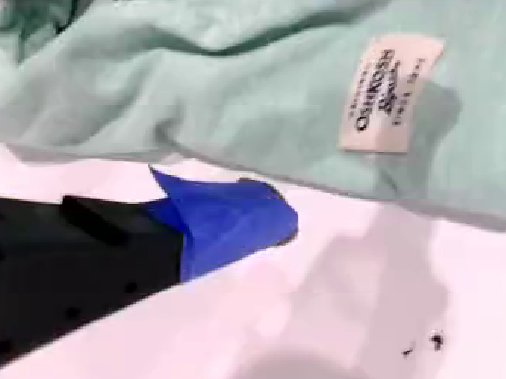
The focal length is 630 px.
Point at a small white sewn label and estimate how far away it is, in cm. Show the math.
Position in the image: (387, 93)
Edge pixels: (368, 151), (408, 34)
Size in the image = √((408 - 368)² + (151 - 34)²) = 124 px
Actual size ≈ 2.9 cm
Distance = focal length · actual size / size in the image = 630 · 2.9 / 124 = 14.7 cm
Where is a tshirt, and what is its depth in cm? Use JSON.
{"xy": [461, 25], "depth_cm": 13.3}
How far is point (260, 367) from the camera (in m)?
0.15
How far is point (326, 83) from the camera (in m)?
0.15
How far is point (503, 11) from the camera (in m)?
0.13
